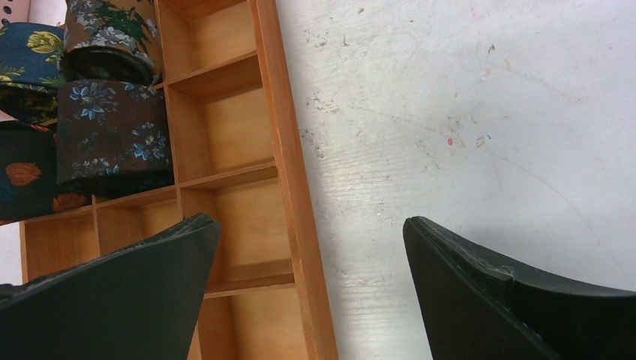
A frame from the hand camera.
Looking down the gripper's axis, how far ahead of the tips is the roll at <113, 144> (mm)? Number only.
80
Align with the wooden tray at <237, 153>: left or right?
left
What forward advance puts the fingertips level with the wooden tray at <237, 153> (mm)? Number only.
119
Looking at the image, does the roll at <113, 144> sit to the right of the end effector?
no
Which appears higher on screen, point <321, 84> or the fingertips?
point <321, 84>
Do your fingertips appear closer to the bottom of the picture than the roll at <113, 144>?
yes
